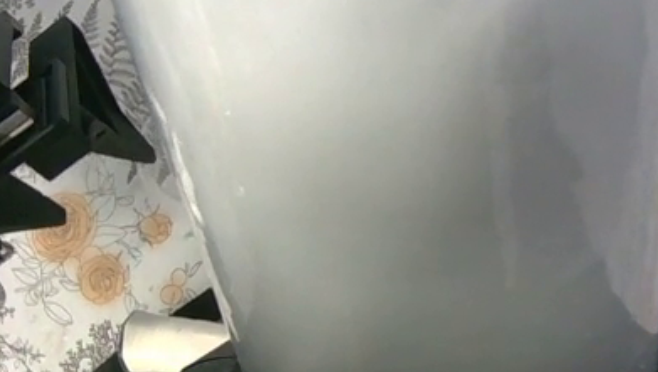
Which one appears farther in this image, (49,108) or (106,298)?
(106,298)

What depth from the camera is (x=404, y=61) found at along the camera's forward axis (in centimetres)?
6.3

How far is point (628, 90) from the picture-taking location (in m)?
0.07

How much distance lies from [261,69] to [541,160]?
0.03m

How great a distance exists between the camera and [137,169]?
43.5 cm

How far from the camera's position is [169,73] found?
0.07 m

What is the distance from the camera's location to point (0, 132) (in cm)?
28.3

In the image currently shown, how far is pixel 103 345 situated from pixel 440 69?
1.262 ft

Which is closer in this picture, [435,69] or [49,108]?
[435,69]

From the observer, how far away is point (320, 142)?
2.69 inches

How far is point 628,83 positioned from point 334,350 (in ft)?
0.14

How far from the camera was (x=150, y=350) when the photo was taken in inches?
14.13

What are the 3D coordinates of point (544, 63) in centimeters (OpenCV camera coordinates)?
(1.9, -1.1, 6.3)

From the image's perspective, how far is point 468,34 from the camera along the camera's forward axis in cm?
6.1

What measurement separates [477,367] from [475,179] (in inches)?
0.93

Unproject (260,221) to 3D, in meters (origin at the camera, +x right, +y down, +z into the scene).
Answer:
(-0.007, 0.004, 0.077)

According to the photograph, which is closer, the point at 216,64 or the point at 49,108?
the point at 216,64
